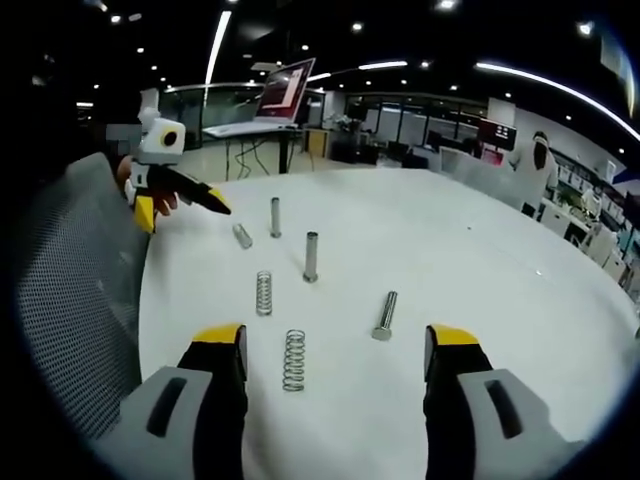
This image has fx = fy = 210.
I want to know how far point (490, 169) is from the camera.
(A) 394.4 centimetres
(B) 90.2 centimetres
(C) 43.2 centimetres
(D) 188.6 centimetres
(B)
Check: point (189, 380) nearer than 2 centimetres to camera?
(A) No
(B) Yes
(A)
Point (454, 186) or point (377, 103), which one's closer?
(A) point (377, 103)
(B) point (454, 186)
(B)
